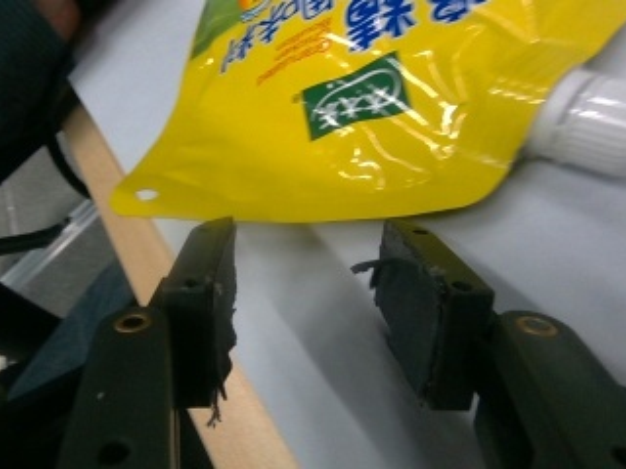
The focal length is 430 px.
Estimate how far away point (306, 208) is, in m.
0.127
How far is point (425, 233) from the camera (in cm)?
9.1
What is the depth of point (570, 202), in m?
0.107
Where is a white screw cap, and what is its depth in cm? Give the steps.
Position in the image: (599, 124)
Opposite edges: (587, 168), (611, 79)
Size in the image = √((611 - 587)² + (168 - 79)²) = 92 px
True size ≈ 2.0 cm
Depth = focal length · true size / size in the image = 430 · 2.0 / 92 = 9.3 cm
